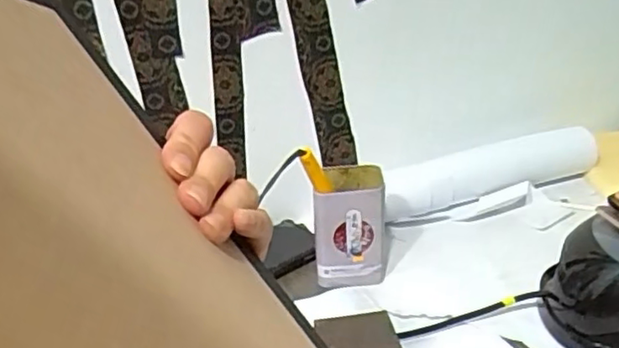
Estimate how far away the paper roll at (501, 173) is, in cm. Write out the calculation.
Opposite edges: (385, 199), (596, 143)
True span ~ 28.5 cm
Span in pixels = sqrt((596 - 385)**2 + (199 - 143)**2) = 218 px
Focal length ~ 650 px
Distance from the camera = focal length * true span / span in pixels = 650 * 28.5 / 218 = 85.0 cm
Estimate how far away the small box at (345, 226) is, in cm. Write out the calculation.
Opposite edges: (345, 166), (352, 287)
True span ~ 13.1 cm
Span in pixels = sqrt((352 - 345)**2 + (287 - 166)**2) = 121 px
Distance from the camera = focal length * true span / span in pixels = 650 * 13.1 / 121 = 70.4 cm
